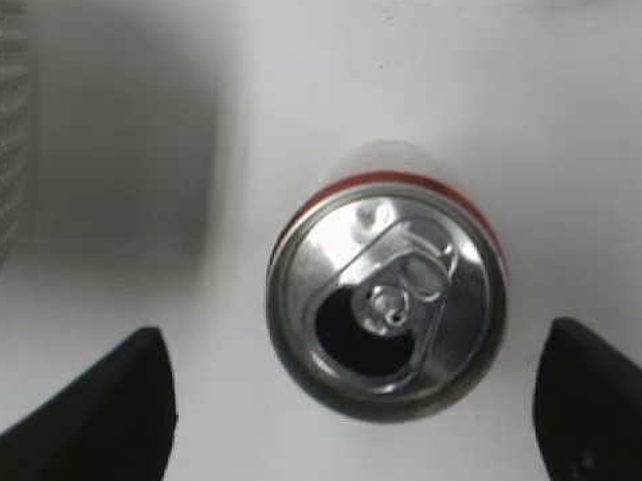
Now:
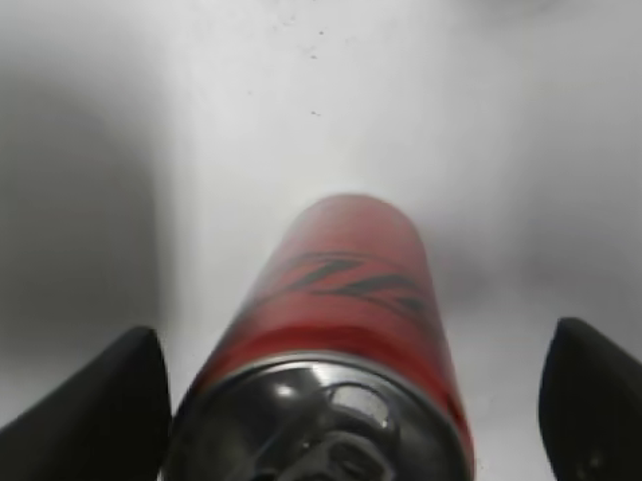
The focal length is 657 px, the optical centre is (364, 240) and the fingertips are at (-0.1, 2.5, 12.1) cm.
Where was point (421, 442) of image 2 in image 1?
[472, 270]
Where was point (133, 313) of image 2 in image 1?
[182, 229]
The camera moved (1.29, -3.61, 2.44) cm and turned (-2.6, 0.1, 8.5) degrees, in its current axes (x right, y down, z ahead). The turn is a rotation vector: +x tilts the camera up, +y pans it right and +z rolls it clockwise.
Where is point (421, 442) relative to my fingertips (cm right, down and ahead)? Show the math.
Match in image 1: (472, 270)
Lens distortion: small
Corrected for the turn = (472, 270) rotated by (2.6, -0.1, -8.5) degrees = (472, 224)
Shift in y = 224 - 442 = -218 px
Pixels from centre = 224 - 240 = -16 px
Depth = (focal length * move down - pixels from centre * move ahead) / shift = (657 * (-3.61) - (-16) * 2.44) / (-218) = (-2371.77 - (-39.04)) / (-218) = -2332.73 / (-218) = 10.7 cm
Right of the camera = (x - centre x) * depth / focal length = (421 - 364) * 10.7 / 657 = 0.9 cm
Down from the camera = (y - centre y) * depth / focal length = (442 - 240) * 10.7 / 657 = 3.3 cm
From the fingertips = (right, down, depth) - fingertips = (0.9, 3.3, 10.7) - (-0.1, 2.5, 12.1) = (1.0, 0.8, -1.4) cm
Between the fingers? yes
